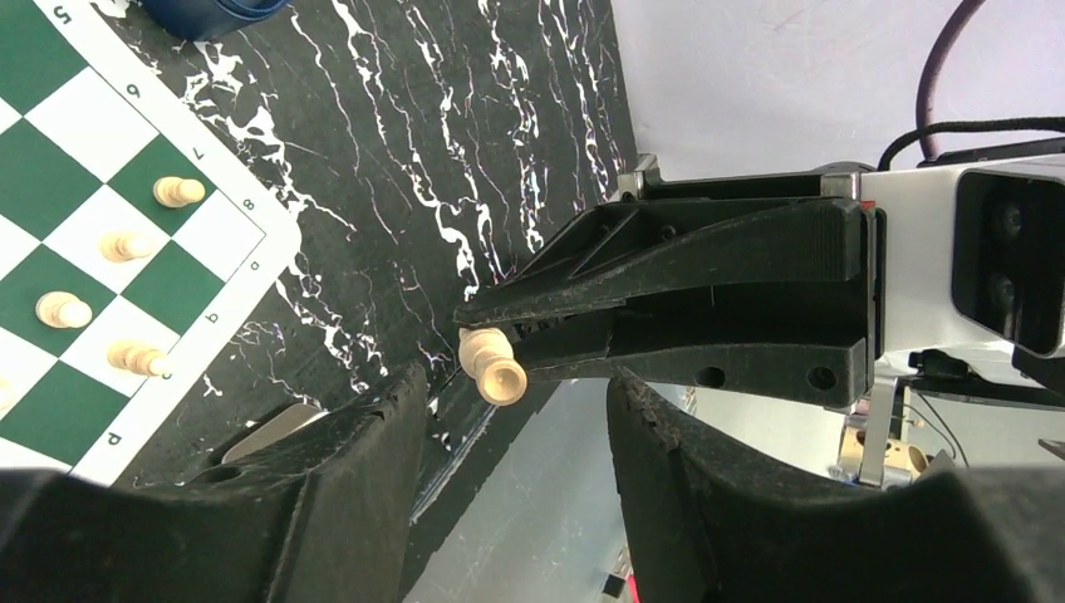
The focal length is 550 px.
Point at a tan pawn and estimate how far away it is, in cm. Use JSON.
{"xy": [486, 352], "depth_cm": 16.7}
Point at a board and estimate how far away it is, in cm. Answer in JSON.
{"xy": [101, 132], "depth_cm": 24.7}
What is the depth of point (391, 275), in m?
0.405
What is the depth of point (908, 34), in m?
0.552
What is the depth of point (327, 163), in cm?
34.9
